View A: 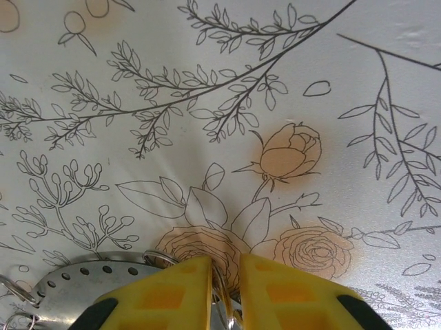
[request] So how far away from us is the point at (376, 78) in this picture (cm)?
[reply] 6.7
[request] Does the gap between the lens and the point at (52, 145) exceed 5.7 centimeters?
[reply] Yes.
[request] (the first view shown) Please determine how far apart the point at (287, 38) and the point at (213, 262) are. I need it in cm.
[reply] 8.1
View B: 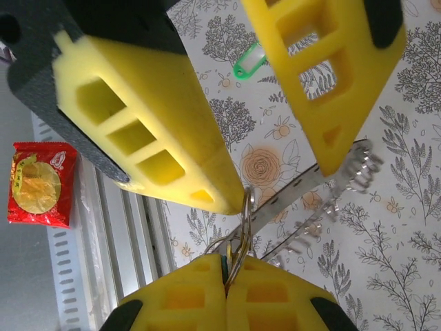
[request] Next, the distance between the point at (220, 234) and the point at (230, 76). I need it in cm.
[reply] 16.7
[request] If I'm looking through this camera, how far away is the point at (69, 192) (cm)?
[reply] 31.1
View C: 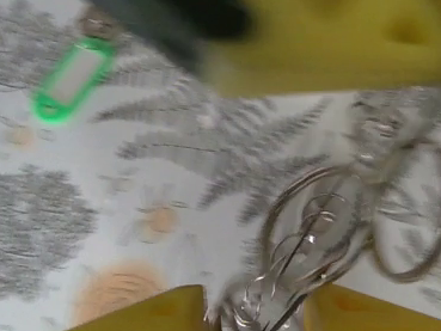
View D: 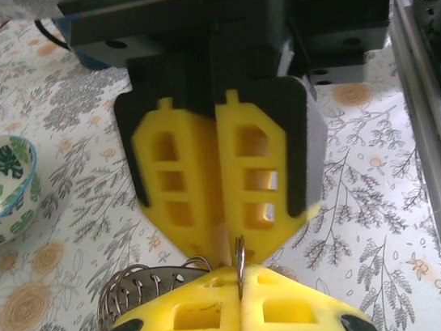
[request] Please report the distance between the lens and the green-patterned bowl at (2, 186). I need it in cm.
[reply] 32.7
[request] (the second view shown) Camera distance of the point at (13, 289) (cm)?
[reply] 33.1
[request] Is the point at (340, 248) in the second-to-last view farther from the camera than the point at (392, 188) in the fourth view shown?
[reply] No.
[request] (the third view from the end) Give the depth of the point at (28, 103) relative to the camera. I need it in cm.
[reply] 6.7
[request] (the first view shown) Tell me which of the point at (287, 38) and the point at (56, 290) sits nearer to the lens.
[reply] point at (287, 38)
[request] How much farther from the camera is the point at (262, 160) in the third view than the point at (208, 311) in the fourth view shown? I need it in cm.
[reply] 13.8
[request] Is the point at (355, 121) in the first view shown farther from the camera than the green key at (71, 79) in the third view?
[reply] No.
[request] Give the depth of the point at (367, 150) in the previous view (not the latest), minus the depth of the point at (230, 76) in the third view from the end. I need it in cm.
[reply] -8.2
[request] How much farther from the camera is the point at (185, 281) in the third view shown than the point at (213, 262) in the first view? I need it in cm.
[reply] 9.6
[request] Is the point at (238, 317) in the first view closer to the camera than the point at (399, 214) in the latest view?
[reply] Yes.
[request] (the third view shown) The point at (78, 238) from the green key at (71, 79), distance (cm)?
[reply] 7.7
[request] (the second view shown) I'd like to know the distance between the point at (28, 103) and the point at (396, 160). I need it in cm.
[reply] 27.1
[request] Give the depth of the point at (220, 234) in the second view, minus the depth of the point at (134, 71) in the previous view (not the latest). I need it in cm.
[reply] 4.5
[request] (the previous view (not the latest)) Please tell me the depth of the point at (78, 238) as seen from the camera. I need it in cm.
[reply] 20.9
